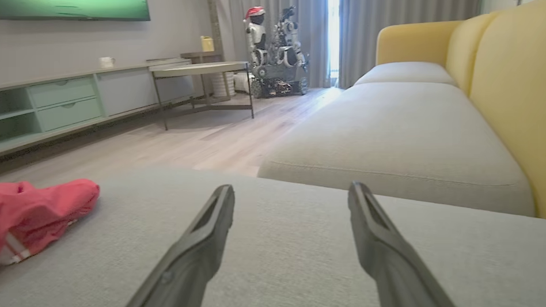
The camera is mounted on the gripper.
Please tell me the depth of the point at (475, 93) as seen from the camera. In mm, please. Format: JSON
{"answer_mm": 1149}
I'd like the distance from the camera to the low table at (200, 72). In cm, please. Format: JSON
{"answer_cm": 218.0}
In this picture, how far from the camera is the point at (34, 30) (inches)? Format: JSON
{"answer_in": 79.9}
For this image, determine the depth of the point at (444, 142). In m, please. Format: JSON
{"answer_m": 0.605}
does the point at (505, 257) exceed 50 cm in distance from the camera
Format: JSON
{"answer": false}
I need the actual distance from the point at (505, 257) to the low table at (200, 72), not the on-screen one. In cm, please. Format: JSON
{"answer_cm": 219.1}
